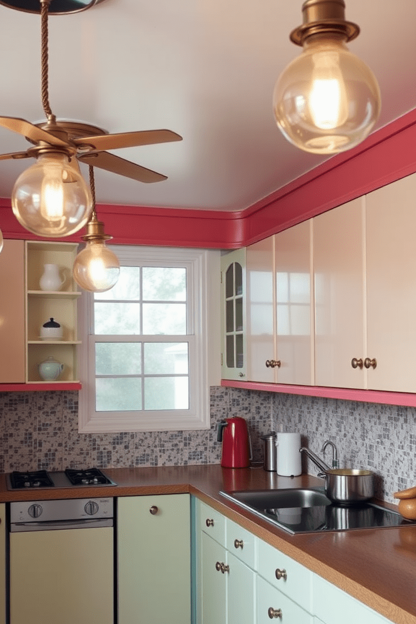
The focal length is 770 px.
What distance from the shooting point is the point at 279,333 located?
3.81m

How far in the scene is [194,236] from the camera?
14.8ft

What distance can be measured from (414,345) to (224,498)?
1330 millimetres

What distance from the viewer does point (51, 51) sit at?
2203mm

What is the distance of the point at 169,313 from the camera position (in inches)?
186

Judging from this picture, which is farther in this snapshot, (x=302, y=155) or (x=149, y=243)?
(x=149, y=243)

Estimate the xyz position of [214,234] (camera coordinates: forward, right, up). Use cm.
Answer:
(454, 4, 45)

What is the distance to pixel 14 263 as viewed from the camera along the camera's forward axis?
410cm

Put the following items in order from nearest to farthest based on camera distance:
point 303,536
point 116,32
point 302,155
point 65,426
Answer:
point 116,32
point 303,536
point 302,155
point 65,426

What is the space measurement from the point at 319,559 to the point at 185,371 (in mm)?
2470

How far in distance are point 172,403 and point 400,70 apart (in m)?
2.76

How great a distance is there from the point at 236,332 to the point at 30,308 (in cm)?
119

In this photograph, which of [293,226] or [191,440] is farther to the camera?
[191,440]

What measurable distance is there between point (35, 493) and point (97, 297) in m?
1.30

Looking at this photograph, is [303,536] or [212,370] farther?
[212,370]

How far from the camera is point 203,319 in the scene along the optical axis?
4.74 meters

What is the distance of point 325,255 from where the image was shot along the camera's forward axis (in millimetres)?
3250

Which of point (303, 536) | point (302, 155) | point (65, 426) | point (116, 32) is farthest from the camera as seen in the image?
point (65, 426)

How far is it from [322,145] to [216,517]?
266cm

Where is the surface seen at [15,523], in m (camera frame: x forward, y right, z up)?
(3.73, -0.95, -1.04)

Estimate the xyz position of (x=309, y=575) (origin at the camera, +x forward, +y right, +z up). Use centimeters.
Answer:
(242, 33, -84)

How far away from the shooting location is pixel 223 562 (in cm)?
340

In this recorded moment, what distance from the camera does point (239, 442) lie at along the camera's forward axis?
175 inches
